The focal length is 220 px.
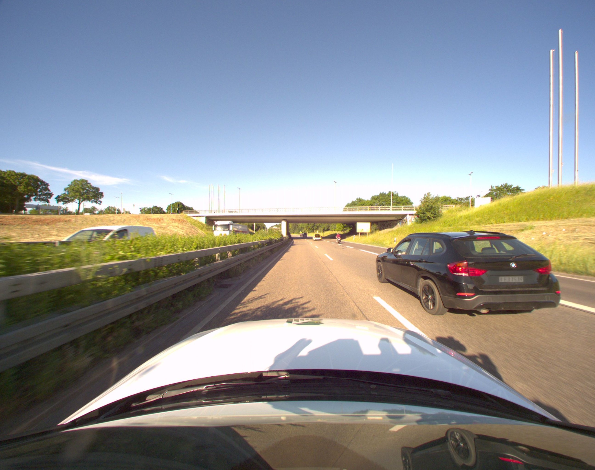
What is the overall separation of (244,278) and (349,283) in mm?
3522

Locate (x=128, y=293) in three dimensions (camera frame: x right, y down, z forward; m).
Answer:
(-2.45, 0.84, 3.15)

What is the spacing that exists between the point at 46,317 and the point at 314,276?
654 centimetres

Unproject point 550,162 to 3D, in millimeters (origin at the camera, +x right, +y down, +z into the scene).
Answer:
(32347, -9128, 28893)

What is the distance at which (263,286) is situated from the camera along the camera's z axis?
643 cm

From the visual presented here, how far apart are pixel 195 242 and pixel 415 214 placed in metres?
42.0

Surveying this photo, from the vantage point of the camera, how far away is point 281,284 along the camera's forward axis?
22.1 ft

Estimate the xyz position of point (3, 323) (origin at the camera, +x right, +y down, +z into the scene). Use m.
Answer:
(-2.80, 0.83, 2.09)

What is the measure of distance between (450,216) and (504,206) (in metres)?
6.76

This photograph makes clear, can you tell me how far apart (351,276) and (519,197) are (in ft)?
98.2

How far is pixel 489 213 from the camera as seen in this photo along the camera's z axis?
26712 millimetres

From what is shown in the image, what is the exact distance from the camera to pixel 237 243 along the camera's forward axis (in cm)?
895

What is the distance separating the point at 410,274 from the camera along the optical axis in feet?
16.1

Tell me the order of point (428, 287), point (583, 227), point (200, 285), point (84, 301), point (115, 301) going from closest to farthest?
1. point (84, 301)
2. point (115, 301)
3. point (428, 287)
4. point (200, 285)
5. point (583, 227)

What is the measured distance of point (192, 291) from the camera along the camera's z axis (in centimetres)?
503

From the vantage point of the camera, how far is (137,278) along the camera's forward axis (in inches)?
146

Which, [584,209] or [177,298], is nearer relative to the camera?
[177,298]

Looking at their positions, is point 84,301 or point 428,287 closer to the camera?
point 84,301

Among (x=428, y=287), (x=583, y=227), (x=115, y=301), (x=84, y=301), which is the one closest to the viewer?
(x=84, y=301)

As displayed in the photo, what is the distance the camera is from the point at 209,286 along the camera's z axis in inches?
229

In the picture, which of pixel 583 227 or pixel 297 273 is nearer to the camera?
pixel 297 273

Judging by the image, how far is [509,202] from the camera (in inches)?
1033

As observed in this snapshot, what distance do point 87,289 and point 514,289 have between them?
550 centimetres
